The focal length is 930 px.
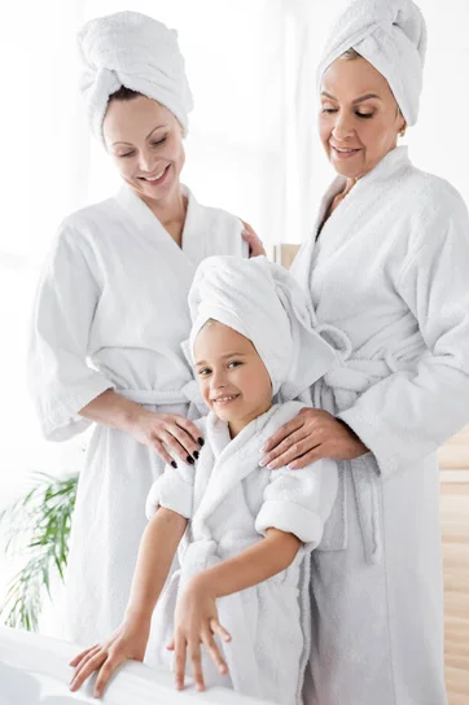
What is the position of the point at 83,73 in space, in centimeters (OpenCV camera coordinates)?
(-28, -52, 174)

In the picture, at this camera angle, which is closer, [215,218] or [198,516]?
[198,516]

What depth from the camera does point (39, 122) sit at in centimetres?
310

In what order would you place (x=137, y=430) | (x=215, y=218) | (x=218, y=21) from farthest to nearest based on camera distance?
(x=218, y=21)
(x=215, y=218)
(x=137, y=430)

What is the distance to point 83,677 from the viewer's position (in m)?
1.20

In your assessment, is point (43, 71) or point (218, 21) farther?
point (218, 21)

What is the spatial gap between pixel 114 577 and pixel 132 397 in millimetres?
322

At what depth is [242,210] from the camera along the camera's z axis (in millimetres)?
3955

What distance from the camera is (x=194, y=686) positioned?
3.60 feet

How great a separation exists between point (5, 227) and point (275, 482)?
1.94m

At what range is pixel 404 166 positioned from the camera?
160 cm

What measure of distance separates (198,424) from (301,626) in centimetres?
36

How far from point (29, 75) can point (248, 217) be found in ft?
3.99

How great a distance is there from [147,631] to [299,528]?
26cm

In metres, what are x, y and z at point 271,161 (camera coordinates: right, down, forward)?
(0.16, -0.85, 4.13)

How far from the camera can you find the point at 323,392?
153 centimetres

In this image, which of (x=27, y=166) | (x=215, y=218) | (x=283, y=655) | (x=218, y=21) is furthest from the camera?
(x=218, y=21)

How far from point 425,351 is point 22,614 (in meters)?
1.67

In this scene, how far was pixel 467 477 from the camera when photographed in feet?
9.01

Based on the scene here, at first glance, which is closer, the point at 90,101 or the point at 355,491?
the point at 355,491

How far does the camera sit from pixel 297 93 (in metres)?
4.23

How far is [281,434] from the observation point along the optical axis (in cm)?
139

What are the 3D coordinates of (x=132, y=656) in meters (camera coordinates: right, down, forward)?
(-0.14, 0.41, 1.25)
